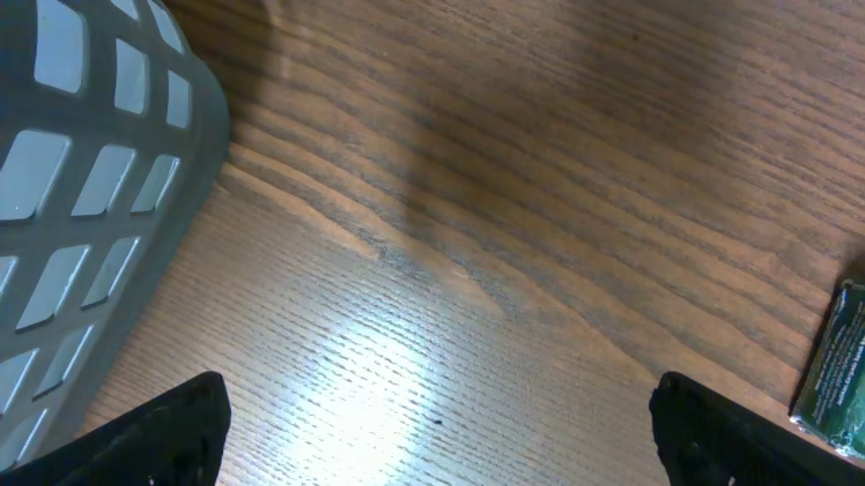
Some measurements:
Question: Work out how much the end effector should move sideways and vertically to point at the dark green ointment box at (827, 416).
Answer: right by 15 cm, down by 6 cm

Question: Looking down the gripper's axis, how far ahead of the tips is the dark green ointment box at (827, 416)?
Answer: 5 cm

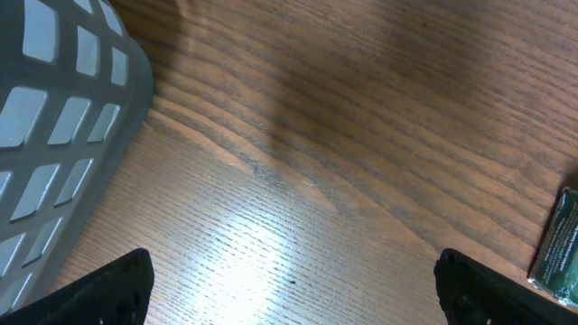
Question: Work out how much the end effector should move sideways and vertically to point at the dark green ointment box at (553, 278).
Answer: right by 15 cm, down by 6 cm

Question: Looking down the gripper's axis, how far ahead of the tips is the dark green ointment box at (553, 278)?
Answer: 5 cm

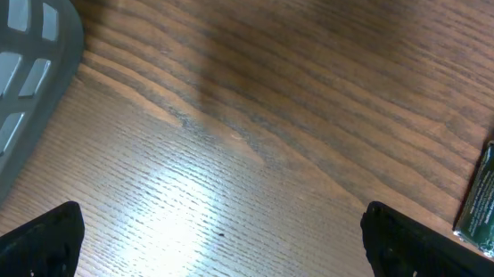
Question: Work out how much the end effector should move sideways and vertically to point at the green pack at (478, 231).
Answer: right by 15 cm, down by 6 cm

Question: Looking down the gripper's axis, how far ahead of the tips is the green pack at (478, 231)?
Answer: 5 cm

